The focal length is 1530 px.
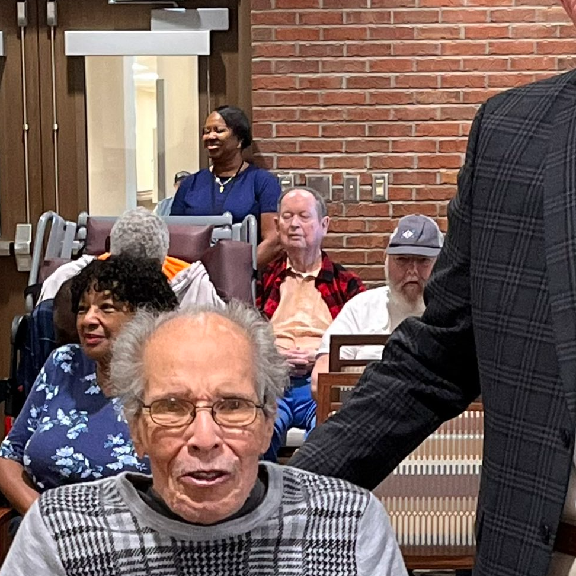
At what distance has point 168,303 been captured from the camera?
350 cm

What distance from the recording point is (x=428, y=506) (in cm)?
331

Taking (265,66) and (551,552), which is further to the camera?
(265,66)

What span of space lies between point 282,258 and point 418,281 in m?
0.84

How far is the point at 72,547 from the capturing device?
175 centimetres

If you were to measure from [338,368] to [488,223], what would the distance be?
2341 mm

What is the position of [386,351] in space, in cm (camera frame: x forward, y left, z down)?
(190, -12, 8)

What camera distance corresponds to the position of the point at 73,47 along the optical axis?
687 cm

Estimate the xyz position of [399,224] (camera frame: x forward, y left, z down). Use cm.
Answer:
(517, -38, -21)

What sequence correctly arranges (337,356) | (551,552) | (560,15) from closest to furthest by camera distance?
(551,552), (337,356), (560,15)

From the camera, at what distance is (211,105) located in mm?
6933

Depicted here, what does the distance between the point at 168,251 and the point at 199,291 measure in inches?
16.2

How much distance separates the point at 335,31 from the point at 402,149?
578 mm

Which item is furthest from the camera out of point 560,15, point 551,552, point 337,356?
point 560,15

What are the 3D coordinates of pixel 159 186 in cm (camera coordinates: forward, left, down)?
(702, 58, -46)

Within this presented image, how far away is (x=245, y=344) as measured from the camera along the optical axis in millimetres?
1840

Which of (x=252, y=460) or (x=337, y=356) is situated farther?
(x=337, y=356)

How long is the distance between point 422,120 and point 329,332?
1944mm

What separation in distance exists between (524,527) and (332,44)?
5.17m

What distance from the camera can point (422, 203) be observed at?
21.7ft

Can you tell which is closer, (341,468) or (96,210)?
(341,468)

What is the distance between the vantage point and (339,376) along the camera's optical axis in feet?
11.2

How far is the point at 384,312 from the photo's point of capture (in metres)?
4.96
